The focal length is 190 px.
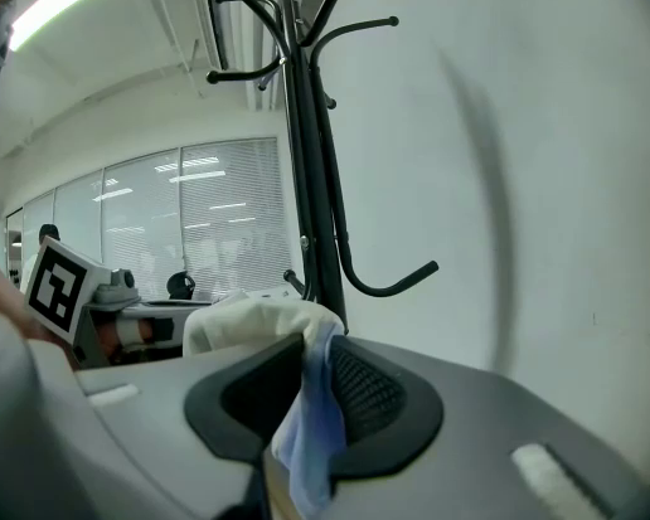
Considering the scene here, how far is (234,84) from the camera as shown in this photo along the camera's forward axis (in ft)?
5.495

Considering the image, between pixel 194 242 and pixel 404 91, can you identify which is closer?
pixel 404 91

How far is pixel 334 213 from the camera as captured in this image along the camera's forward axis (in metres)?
0.203

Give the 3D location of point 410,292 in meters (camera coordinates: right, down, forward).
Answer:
(0.301, 0.119, 0.644)

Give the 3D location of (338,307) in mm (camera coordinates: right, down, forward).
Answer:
(14, 50, 198)

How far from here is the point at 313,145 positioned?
18.7 centimetres

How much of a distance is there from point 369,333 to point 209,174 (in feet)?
6.776

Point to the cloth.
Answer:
(304, 431)

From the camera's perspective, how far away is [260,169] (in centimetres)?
181.4

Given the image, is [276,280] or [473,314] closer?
[473,314]

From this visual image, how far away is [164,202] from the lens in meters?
1.589

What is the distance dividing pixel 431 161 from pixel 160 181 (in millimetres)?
2421

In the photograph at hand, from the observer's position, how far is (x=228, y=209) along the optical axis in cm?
176.0

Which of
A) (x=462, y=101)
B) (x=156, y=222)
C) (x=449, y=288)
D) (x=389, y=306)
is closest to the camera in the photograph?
(x=462, y=101)

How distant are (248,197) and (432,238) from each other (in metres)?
1.794

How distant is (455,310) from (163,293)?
7.746ft

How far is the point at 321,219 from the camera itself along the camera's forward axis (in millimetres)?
195

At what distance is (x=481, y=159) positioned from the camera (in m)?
0.305
